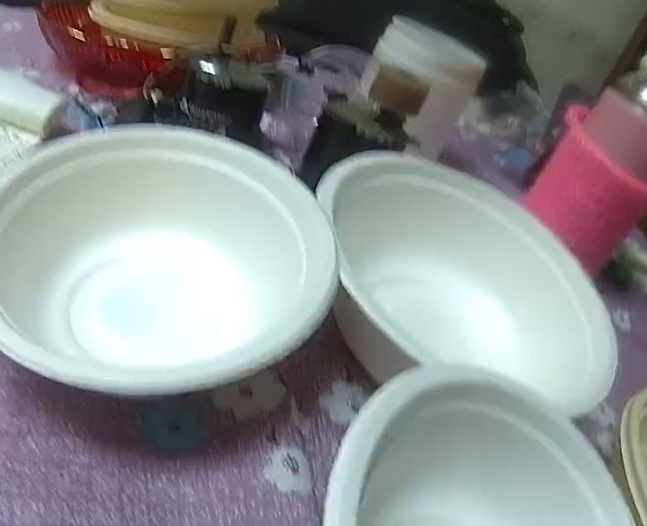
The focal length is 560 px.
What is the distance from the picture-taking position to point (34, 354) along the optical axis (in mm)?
134

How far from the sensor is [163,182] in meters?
0.23

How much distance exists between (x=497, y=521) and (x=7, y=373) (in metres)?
0.18

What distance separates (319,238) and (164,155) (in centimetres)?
7.9

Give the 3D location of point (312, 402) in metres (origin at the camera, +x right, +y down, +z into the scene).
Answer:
(-0.004, 0.052, 0.204)

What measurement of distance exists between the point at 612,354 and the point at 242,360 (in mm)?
171

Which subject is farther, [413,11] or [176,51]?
[413,11]

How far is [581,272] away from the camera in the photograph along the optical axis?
267mm

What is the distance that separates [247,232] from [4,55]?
33.2cm

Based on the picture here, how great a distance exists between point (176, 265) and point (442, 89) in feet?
0.86

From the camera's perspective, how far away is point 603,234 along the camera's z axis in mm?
350

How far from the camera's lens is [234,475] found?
0.17 meters

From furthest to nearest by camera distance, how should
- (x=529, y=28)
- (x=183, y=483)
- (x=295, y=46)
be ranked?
(x=529, y=28) > (x=295, y=46) > (x=183, y=483)

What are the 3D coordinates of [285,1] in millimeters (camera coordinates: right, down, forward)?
(-83, -653, 1265)

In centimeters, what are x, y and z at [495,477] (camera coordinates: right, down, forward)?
(5.9, 7.0, 17.1)

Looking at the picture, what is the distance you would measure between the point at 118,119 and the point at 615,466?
324mm

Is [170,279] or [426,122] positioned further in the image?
[426,122]

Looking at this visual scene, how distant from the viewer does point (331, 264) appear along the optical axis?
7.42 inches

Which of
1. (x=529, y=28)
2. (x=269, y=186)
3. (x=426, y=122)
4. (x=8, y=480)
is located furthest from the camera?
(x=529, y=28)

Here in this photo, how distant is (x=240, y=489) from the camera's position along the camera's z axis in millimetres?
163

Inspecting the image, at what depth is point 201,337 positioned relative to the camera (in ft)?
0.67

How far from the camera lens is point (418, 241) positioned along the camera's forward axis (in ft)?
0.95

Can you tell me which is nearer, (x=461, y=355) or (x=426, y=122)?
(x=461, y=355)
